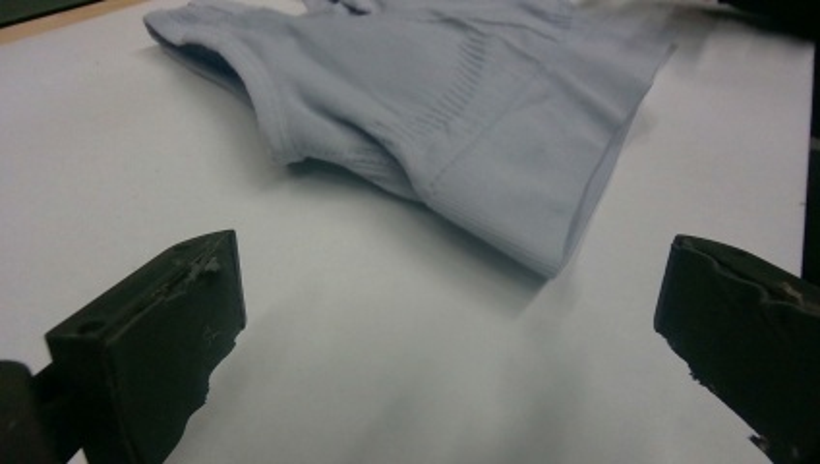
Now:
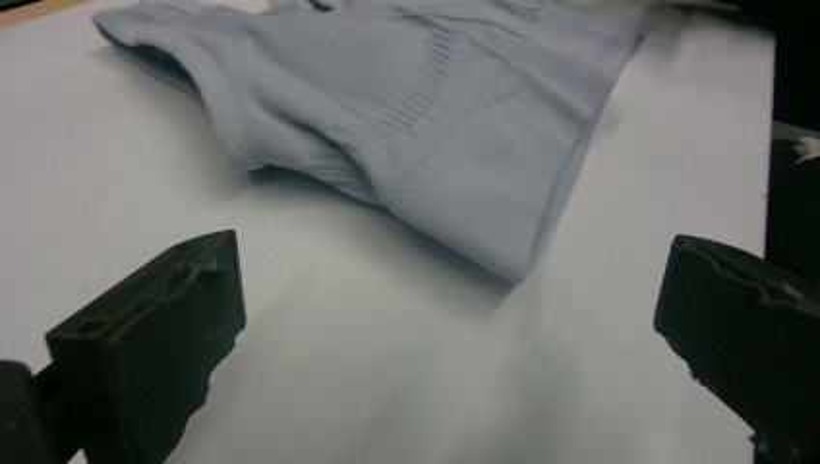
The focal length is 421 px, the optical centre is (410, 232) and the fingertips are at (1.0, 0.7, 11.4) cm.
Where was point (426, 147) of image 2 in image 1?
[462, 145]
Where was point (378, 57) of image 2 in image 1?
[415, 57]
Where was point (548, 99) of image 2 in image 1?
[581, 103]
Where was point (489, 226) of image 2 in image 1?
[523, 221]
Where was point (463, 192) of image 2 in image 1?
[498, 188]
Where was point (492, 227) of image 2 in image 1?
[526, 222]
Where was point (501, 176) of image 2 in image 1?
[535, 175]
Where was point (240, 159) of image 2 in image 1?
[282, 151]
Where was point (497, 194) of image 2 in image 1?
[531, 191]
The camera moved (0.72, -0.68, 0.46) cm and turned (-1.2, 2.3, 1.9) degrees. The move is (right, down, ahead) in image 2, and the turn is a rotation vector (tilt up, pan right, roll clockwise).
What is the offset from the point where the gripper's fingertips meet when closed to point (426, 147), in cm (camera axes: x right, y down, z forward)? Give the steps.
In image 1: (462, 145)
Lens distortion: small
Without the rotation = (462, 145) rotated by (1.2, -2.3, -1.9) degrees = (442, 135)
Shift in x = 442 - 426 = 16 px
Pixels from centre = 442 - 410 = 32 px
Depth = (focal length × move right - pixels from centre × move ahead) / shift = (421 × 0.72 - 32 × 0.46) / 16 = (303.12 - 14.72) / 16 = 288.4 / 16 = 18.0 cm
Right of the camera = (x - centre x) × depth / focal length = (426 - 410) × 18.0 / 421 = 0.7 cm
Down from the camera = (y - centre y) × depth / focal length = (147 - 232) × 18.0 / 421 = -3.6 cm
From the fingertips = (right, down, depth) - fingertips = (0.7, -3.6, 18.0) - (1.0, 0.7, 11.4) = (-0.3, -4.3, 6.6) cm
If I closed now, would that point be between the fingertips? no
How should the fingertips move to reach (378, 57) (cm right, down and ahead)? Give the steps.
In image 1: (415, 57)
Lens distortion: small
Without the rotation = (415, 57) rotated by (1.2, -2.3, -1.9) degrees = (392, 47)
Shift in x = 392 - 378 = 14 px
Pixels from centre = 392 - 410 = -18 px
Depth = (focal length × move right - pixels from centre × move ahead) / shift = (421 × 0.72 - (-18) × 0.46) / 14 = (303.12 - (-8.28)) / 14 = 311.4 / 14 = 22.2 cm
Right of the camera = (x - centre x) × depth / focal length = (378 - 410) × 22.2 / 421 = -1.7 cm
Down from the camera = (y - centre y) × depth / focal length = (57 - 232) × 22.2 / 421 = -9.2 cm
From the fingertips = (right, down, depth) - fingertips = (-1.7, -9.2, 22.2) - (1.0, 0.7, 11.4) = (-2.7, -9.9, 10.8) cm
If I closed now, would that point be between the fingertips? no
